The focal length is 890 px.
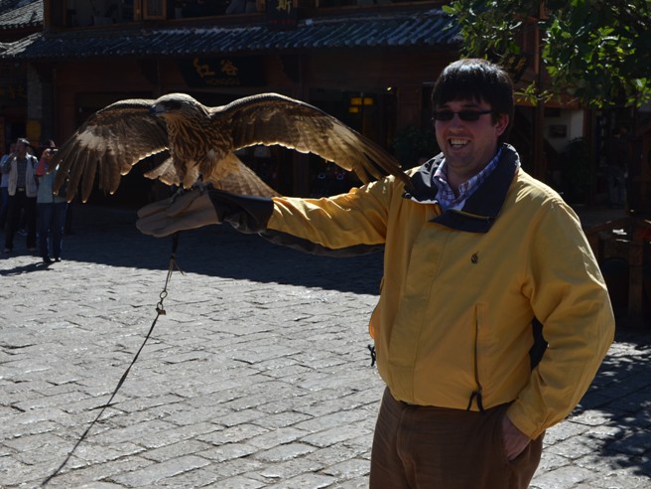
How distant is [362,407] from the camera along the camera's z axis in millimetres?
5987

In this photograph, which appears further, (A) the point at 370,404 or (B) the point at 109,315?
(B) the point at 109,315

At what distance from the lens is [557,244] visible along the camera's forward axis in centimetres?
248

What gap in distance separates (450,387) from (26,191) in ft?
39.7

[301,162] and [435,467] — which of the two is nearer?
[435,467]

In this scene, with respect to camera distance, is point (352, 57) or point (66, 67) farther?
point (66, 67)

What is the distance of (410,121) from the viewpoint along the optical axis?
52.6 feet

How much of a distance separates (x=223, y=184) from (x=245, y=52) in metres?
13.2

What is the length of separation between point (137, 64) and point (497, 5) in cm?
1237

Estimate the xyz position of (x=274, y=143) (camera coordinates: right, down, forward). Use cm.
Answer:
(-21, -42, 368)

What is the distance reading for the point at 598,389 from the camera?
21.3ft

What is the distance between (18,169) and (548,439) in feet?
34.5

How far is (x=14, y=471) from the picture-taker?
4.77 metres

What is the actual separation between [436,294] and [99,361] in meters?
5.21

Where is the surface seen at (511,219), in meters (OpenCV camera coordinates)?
(0.53, -0.07, 2.53)

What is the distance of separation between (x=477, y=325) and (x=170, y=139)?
150cm

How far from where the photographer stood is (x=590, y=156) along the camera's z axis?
2090cm

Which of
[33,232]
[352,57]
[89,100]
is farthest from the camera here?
[89,100]

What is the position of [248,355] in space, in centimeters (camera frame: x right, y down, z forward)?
(-64, 93, 743)

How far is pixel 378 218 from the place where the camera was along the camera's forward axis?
2920 mm

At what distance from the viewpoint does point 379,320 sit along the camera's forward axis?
2820mm

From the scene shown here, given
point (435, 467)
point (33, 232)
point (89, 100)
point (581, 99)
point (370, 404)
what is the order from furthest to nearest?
point (89, 100)
point (33, 232)
point (581, 99)
point (370, 404)
point (435, 467)

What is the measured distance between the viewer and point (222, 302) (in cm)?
980
